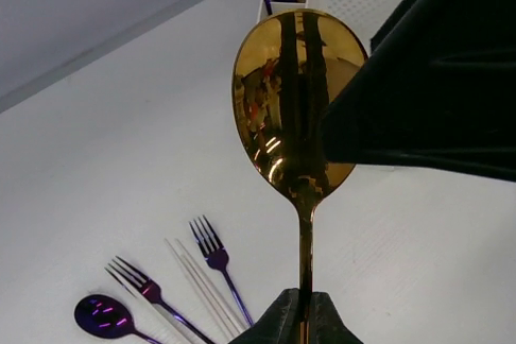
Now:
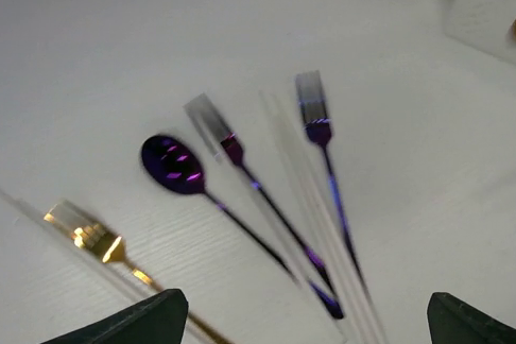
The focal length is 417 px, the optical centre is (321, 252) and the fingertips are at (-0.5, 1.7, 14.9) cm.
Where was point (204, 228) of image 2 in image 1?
out of view
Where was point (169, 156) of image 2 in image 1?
[99, 310]
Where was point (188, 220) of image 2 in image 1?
out of view
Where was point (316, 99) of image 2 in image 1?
[210, 234]
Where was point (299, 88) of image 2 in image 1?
[195, 230]
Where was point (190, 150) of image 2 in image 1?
[117, 300]
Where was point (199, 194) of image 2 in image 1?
[129, 335]
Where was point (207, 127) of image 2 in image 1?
[127, 279]
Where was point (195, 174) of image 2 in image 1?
[123, 319]
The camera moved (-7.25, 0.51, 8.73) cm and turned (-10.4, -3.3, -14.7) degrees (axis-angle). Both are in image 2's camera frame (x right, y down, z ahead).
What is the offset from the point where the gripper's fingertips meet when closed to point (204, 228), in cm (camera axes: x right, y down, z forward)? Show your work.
Match in image 1: out of view, so can't triangulate
Estimated depth: about 33.9 cm
Right of the camera = (x - centre x) * depth / focal length = (204 - 321) * 33.9 / 417 = -9.5 cm
Down from the camera = (y - centre y) * depth / focal length = (228 - 252) * 33.9 / 417 = -2.0 cm
From the fingertips = (right, down, depth) - fingertips = (-9.5, -2.0, 33.9) - (-0.5, 1.7, 14.9) = (-9.0, -3.7, 19.0) cm
Between the fingers? no
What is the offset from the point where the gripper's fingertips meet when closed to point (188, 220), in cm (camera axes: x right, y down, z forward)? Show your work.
Match in image 1: out of view, so can't triangulate
Estimated depth: about 33.9 cm
Right of the camera = (x - centre x) * depth / focal length = (188 - 321) * 33.9 / 417 = -10.8 cm
Down from the camera = (y - centre y) * depth / focal length = (220 - 252) * 33.9 / 417 = -2.6 cm
From the fingertips = (right, down, depth) - fingertips = (-10.8, -2.6, 33.9) - (-0.5, 1.7, 14.9) = (-10.3, -4.3, 19.0) cm
Between the fingers? no
